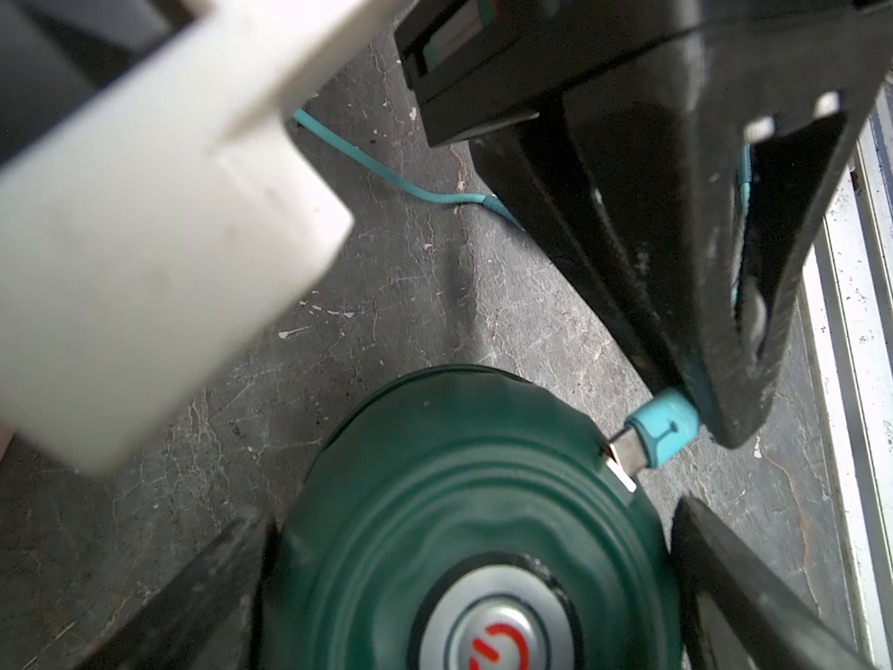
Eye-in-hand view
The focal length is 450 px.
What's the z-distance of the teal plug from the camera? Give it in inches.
~3.6 in.

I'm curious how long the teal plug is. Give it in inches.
~0.8 in.

